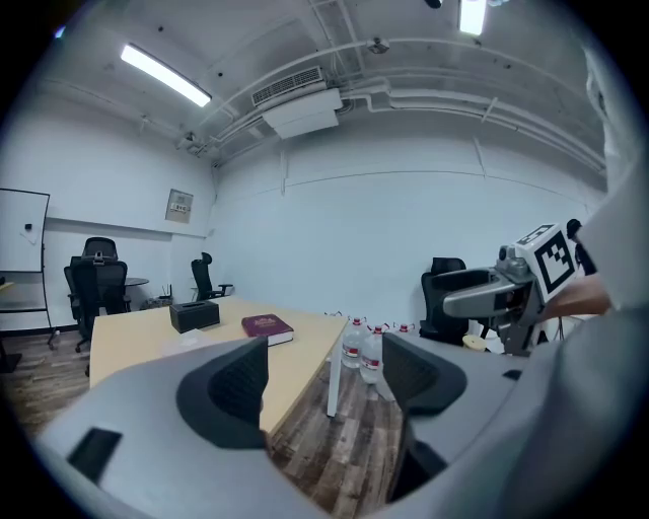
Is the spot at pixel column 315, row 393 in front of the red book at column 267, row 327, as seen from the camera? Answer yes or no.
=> no
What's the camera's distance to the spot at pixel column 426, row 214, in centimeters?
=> 139.6 centimeters
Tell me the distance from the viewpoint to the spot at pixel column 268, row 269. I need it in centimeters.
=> 205.0 centimeters
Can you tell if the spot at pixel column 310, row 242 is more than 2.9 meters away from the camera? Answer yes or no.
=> no
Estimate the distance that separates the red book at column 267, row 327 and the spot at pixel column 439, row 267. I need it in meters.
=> 1.433 meters
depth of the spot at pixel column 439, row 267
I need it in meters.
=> 1.191 meters
